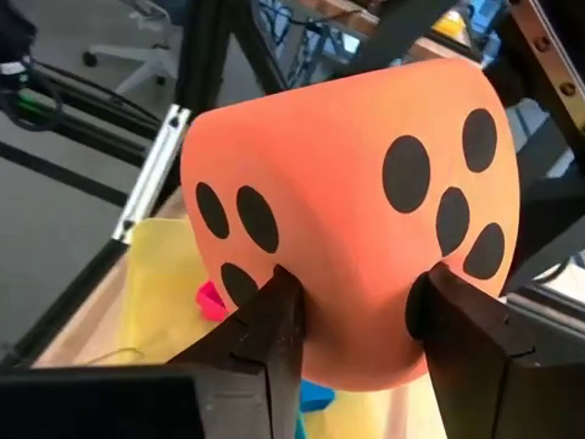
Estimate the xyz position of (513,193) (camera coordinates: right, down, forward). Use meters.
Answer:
(0.069, -0.008, 0.118)

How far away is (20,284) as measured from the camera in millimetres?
1228

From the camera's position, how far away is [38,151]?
156.3cm

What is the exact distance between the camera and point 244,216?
11.3cm

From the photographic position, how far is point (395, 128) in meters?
0.092

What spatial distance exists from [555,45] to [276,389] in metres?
0.136

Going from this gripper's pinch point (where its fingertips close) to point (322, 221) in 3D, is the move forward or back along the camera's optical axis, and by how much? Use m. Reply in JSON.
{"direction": "back", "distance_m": 0.018}

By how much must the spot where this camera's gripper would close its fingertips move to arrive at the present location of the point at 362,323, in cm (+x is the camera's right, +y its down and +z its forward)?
(-0.4, 0.6, -1.6)

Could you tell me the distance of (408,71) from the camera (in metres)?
0.098

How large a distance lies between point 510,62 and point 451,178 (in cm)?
7.1

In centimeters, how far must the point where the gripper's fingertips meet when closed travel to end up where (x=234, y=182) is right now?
4.6

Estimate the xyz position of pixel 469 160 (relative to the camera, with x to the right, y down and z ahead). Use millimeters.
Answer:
(49, -16, 105)

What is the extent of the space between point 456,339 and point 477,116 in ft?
0.204

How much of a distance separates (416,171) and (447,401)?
53mm

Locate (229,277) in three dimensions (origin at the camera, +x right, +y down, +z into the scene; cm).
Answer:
(-2.0, 1.9, 13.0)

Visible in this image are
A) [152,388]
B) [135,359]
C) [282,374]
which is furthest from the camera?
[135,359]

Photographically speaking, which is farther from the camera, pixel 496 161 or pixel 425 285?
pixel 496 161

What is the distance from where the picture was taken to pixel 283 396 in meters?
0.075

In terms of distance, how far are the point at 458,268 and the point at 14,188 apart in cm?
169.2

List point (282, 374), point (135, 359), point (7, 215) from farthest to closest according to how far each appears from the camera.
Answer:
point (7, 215) > point (135, 359) > point (282, 374)

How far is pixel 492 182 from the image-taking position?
0.366 ft

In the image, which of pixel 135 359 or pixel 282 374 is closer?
pixel 282 374

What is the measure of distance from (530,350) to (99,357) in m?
0.358

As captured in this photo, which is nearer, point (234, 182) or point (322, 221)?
point (322, 221)

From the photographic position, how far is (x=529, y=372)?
5.2 centimetres

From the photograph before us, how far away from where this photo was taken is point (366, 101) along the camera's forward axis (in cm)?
9.3

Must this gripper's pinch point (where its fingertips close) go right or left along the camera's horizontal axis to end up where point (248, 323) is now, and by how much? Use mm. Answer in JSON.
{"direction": "left", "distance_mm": 29}
